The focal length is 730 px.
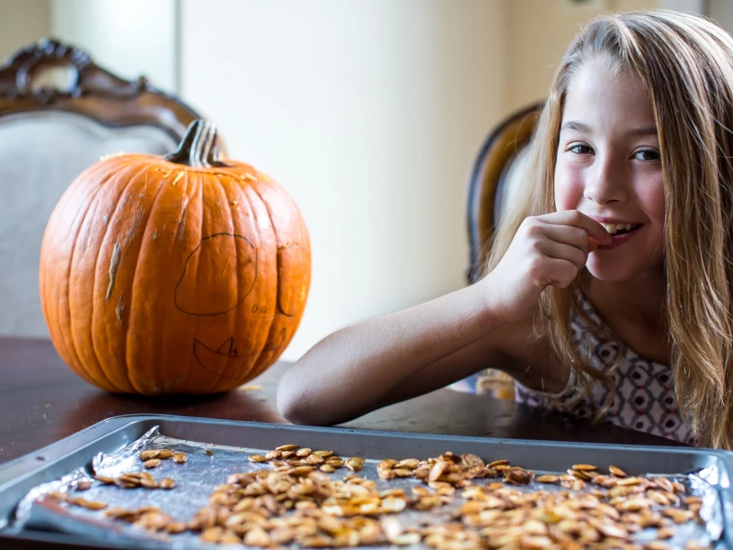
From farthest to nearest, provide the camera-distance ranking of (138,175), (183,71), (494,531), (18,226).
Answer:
(183,71) > (18,226) > (138,175) > (494,531)

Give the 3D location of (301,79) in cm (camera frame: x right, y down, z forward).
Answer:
(-21, -63, 235)

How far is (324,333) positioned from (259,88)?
33.3 inches

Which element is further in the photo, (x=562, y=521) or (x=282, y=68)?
(x=282, y=68)

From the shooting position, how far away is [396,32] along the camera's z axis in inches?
108

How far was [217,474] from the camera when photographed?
55 cm

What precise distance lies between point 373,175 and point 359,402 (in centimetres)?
203

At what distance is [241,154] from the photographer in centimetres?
216

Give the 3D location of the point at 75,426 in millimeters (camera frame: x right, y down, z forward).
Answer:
(-278, 145, 697)

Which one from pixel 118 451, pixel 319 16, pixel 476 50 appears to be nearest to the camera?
pixel 118 451

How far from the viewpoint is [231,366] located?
32.4 inches

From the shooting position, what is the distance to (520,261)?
75 cm

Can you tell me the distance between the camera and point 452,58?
116 inches

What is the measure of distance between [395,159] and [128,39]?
1144 millimetres

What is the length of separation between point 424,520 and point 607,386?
51cm

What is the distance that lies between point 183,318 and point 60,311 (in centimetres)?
15

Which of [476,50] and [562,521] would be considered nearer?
[562,521]

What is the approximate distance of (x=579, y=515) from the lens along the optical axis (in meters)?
0.47

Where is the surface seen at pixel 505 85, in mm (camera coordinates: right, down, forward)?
(577, -787, 3045)

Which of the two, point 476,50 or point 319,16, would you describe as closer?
point 319,16

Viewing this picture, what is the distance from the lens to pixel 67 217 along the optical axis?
82 cm

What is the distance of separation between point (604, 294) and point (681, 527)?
20.8 inches

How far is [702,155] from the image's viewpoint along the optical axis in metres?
0.78
